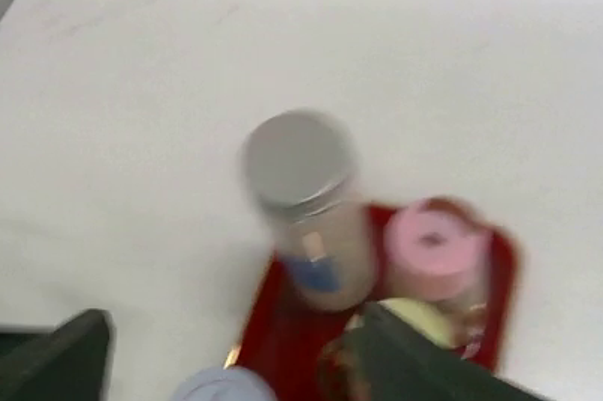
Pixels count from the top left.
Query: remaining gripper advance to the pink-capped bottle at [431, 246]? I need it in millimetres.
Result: 112 mm
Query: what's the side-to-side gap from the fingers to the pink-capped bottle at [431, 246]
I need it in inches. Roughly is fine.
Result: 4 in to the right
